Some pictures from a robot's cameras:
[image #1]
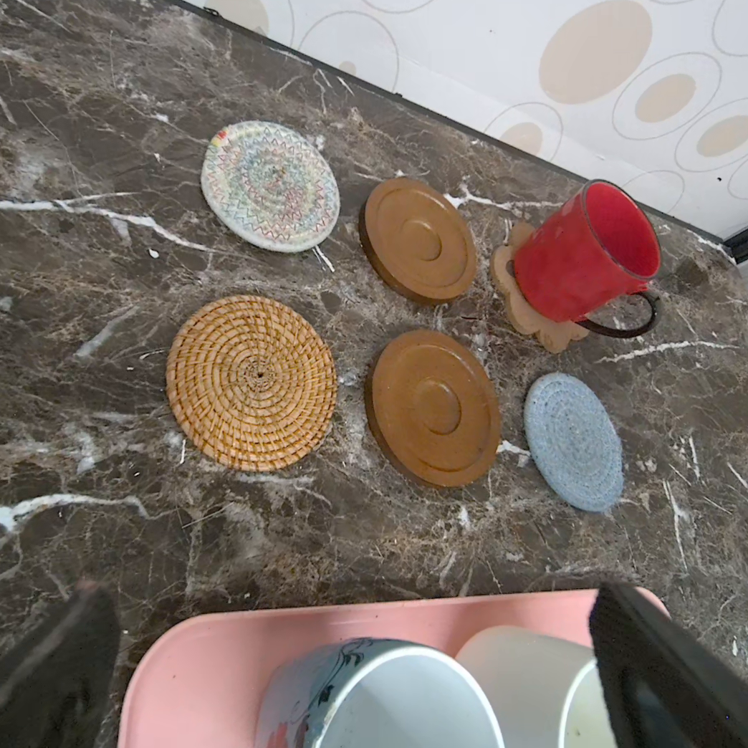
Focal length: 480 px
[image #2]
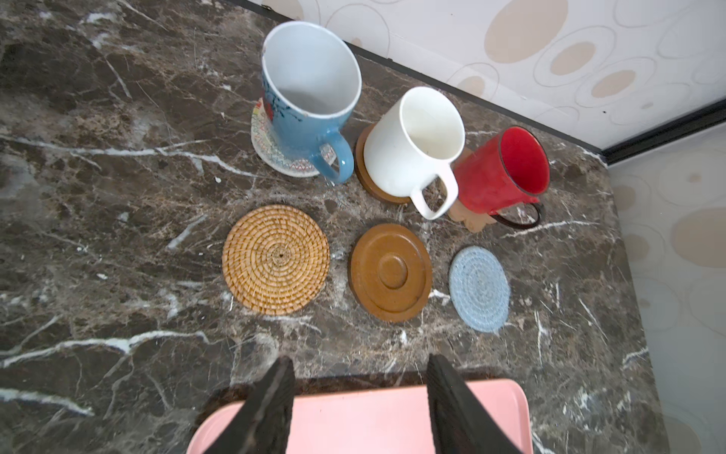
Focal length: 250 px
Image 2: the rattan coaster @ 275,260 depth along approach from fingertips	16.1 centimetres
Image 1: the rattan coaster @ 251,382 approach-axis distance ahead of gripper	19.4 centimetres
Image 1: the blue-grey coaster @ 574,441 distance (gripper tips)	35.9 centimetres
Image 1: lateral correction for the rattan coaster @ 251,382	left
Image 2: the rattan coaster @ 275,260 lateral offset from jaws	8.5 centimetres to the left
